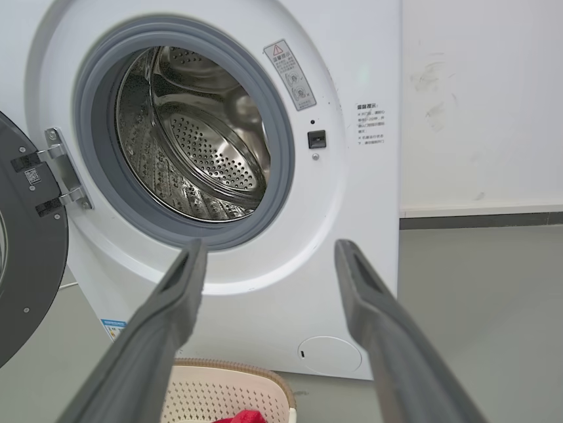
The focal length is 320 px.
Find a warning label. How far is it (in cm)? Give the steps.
Position in the image: (291, 74)
Opposite edges: (273, 44), (310, 107)
Size in the image = √((310 - 273)² + (107 - 44)²) = 73 px
Physical size ≈ 8.2 cm
Distance = focal length × physical size / size in the image = 320 × 8.2 / 73 = 35.9 cm
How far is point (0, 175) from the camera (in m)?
0.444
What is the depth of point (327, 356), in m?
0.595
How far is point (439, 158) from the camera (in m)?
0.927
